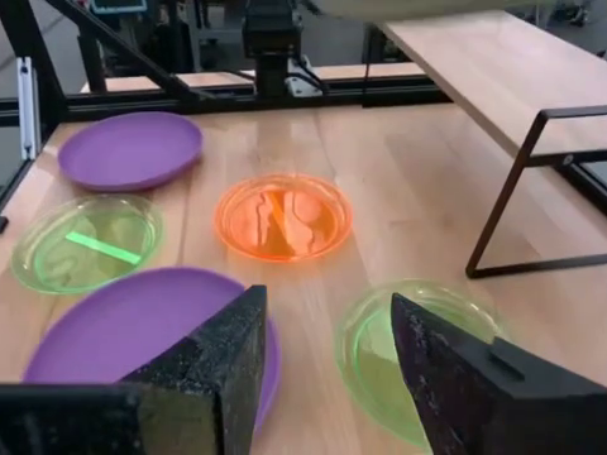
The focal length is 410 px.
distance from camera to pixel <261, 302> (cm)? 9.5 cm
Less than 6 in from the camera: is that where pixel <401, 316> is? Yes
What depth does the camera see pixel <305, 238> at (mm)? 447 mm
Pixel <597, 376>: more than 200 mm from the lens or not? Yes
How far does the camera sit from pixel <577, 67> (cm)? 43.8 cm
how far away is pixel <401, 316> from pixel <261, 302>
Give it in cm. 3.3 cm
